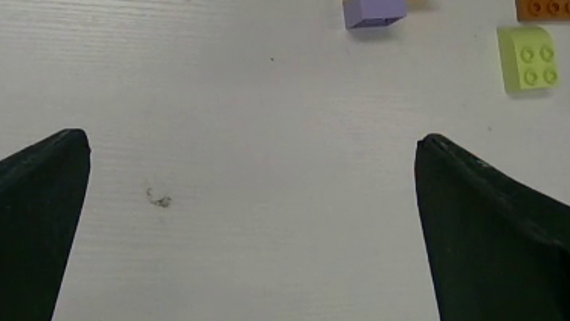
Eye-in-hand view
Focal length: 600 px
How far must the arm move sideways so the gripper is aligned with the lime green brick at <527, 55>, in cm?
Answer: 19 centimetres right
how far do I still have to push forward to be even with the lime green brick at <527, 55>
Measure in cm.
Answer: 20 centimetres
